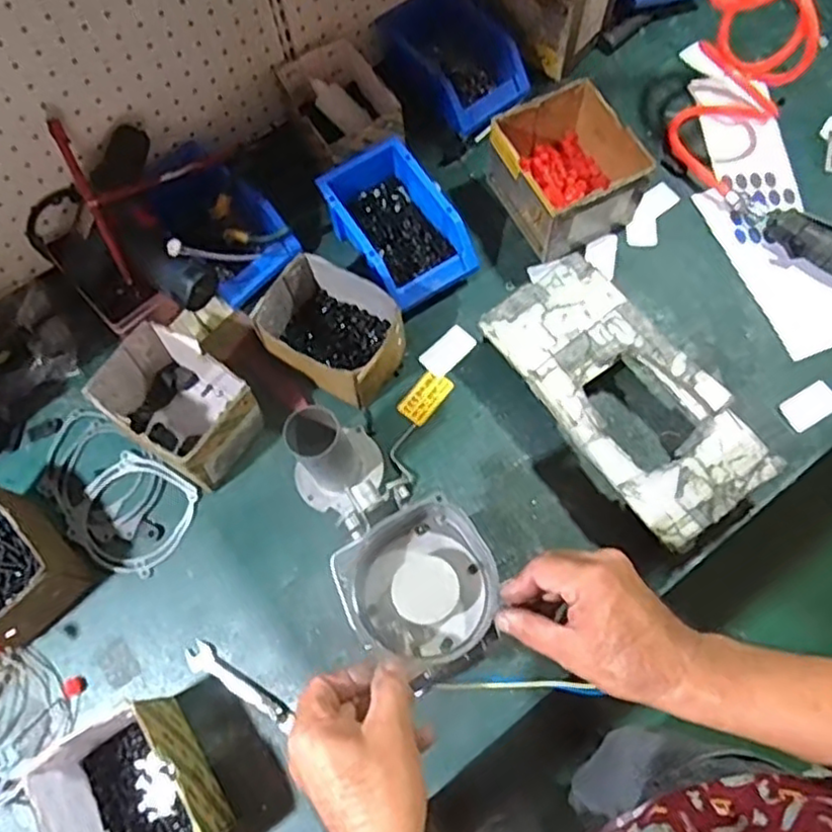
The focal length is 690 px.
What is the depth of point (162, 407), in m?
0.688
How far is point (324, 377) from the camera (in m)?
0.726
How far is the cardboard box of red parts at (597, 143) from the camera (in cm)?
81.5
